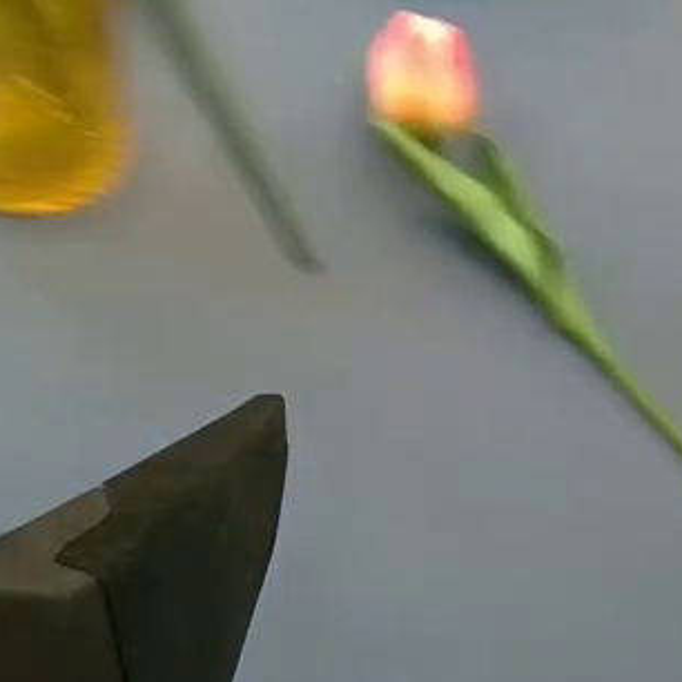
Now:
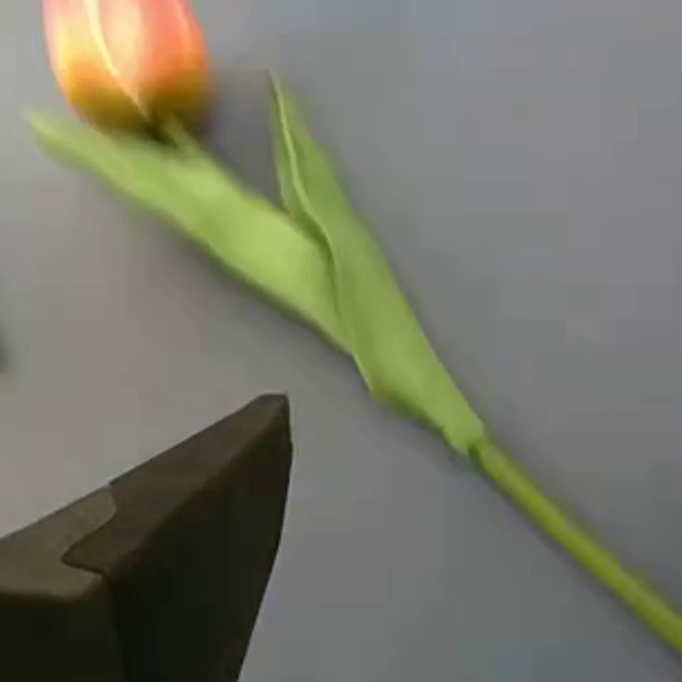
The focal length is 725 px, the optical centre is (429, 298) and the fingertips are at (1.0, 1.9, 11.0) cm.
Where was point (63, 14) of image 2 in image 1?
[405, 67]
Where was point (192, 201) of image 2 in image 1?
[467, 193]
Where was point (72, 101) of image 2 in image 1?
[395, 118]
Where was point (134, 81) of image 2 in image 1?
[449, 114]
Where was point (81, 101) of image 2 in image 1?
[405, 119]
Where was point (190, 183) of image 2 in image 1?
[465, 182]
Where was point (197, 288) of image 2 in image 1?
[443, 251]
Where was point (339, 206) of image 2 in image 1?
[539, 216]
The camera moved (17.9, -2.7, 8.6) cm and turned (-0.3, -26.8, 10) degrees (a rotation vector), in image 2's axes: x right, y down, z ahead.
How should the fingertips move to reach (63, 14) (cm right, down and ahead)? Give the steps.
In image 1: (405, 67)
Lens distortion: small
Corrected for the turn = (405, 67) rotated by (0.3, 26.8, -10) degrees = (717, 19)
Disparity in x = 717 - 63 = 654 px
Pixels from centre = 717 - 429 = 288 px
Depth = (focal length * move right - pixels from centre * move ahead) / disparity = (725 * 17.9 - 288 * 8.6) / 654 = (12977.5 - 2476.8) / 654 = 10500.7 / 654 = 16.1 cm
Right of the camera = (x - centre x) * depth / focal length = (63 - 429) * 16.1 / 725 = -8.1 cm
Down from the camera = (y - centre y) * depth / focal length = (14 - 298) * 16.1 / 725 = -6.3 cm
From the fingertips = (right, down, depth) - fingertips = (-8.1, -6.3, 16.1) - (1.0, 1.9, 11.0) = (-9.1, -8.2, 5.1) cm
Between the fingers? no
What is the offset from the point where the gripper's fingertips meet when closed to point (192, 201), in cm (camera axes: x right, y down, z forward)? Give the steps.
In image 1: (467, 193)
Lens distortion: small
Corrected for the turn = (467, 193) rotated by (0.3, 26.8, -10) degrees = (818, 135)
Disparity in x = 818 - 192 = 626 px
Pixels from centre = 818 - 429 = 389 px
Depth = (focal length * move right - pixels from centre * move ahead) / disparity = (725 * 17.9 - 389 * 8.6) / 626 = (12977.5 - 3345.4) / 626 = 9632.1 / 626 = 15.4 cm
Right of the camera = (x - centre x) * depth / focal length = (192 - 429) * 15.4 / 725 = -5.0 cm
Down from the camera = (y - centre y) * depth / focal length = (201 - 298) * 15.4 / 725 = -2.1 cm
From the fingertips = (right, down, depth) - fingertips = (-5.0, -2.1, 15.4) - (1.0, 1.9, 11.0) = (-6.0, -4.0, 4.4) cm
Between the fingers? no
